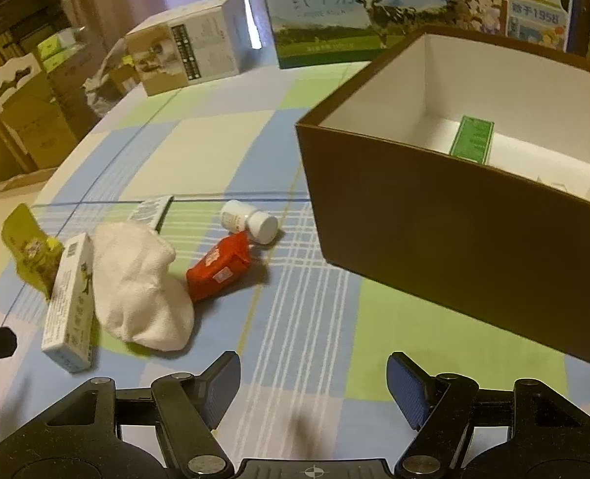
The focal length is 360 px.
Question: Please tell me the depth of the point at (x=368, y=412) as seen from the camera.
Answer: It's roughly 7.8 in from the lens.

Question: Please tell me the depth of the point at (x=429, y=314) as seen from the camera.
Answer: It's roughly 9.2 in from the lens.

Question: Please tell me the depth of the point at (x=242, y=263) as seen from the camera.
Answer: It's roughly 10.5 in from the lens.

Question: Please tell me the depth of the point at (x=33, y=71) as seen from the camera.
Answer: It's roughly 45.8 in from the lens.

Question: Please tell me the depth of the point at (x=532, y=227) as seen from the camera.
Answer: It's roughly 5.9 in from the lens.

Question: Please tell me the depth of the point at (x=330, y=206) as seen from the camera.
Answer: It's roughly 9.1 in from the lens.

